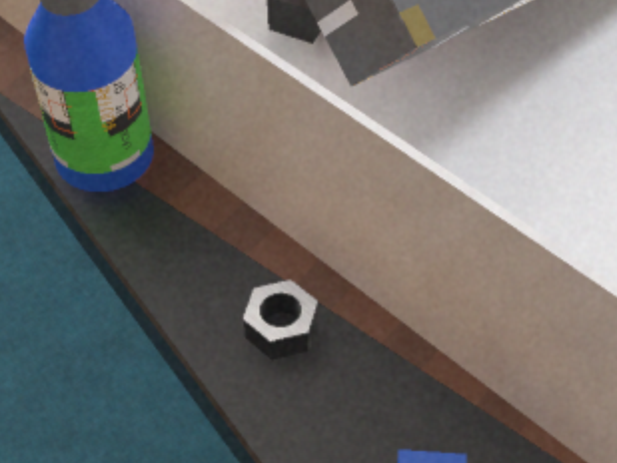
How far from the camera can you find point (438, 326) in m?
0.629

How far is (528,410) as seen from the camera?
24.20 inches

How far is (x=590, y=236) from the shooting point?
68.0 centimetres

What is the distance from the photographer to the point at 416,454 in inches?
22.65

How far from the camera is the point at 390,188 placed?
23.10 inches

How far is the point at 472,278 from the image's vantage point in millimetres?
582

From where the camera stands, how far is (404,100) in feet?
2.432

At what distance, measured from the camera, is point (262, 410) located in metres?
0.623

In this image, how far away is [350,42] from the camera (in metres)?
0.621
